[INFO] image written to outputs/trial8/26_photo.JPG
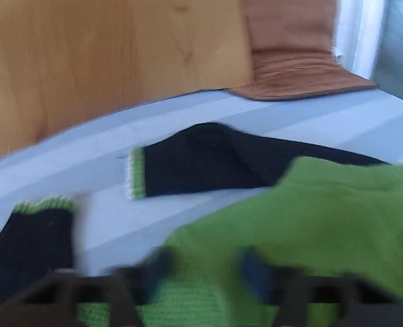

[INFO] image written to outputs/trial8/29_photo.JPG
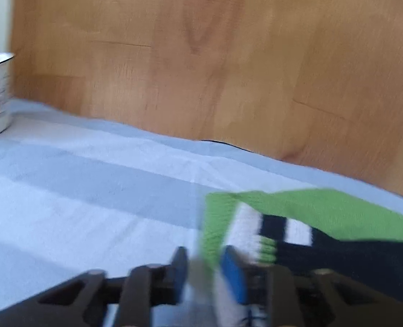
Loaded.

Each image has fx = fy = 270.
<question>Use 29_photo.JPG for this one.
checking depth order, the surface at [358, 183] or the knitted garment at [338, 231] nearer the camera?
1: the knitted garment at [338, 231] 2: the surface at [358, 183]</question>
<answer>1</answer>
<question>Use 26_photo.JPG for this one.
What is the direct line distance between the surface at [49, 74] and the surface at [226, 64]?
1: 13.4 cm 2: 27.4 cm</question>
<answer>2</answer>
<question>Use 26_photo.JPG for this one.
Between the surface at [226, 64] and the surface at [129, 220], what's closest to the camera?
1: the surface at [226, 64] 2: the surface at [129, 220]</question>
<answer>2</answer>
